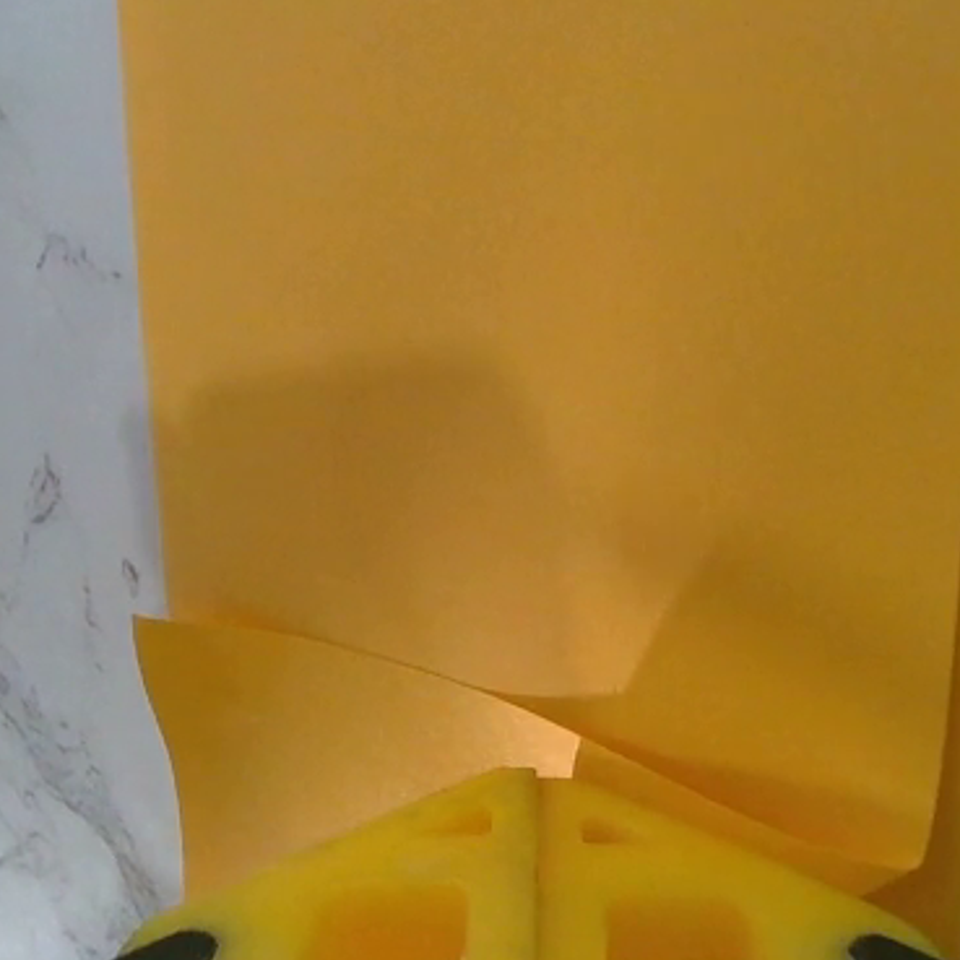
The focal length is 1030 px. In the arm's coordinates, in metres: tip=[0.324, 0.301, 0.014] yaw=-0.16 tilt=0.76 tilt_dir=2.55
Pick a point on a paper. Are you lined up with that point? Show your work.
Paper: at (571, 173)
Going straight down, the gripper lands at: (553, 822)
Gap right in the image ~ 0.004 m
Gap up in the image ~ 0.058 m
Image right, in the arm's axes = (cos(yaw), sin(yaw)) = (cos(-0.16), sin(-0.16)) = (0.987, -0.159)
Image up, in the arm's axes = (-sin(yaw), cos(yaw)) = (0.159, 0.987)
Move = gap right * image right + gap up * image up = 0.004 * (0.987, -0.159) + 0.058 * (0.159, 0.987) = (0.013, 0.057) m
Target = tip + move = (0.324, 0.301) + (0.013, 0.057) = (0.337, 0.358) m
Length of the move = sqrt(0.013**2 + 0.057**2) = 0.058 m
Lined up (within 0.02 m)? 0.058 >= 0.02, so no
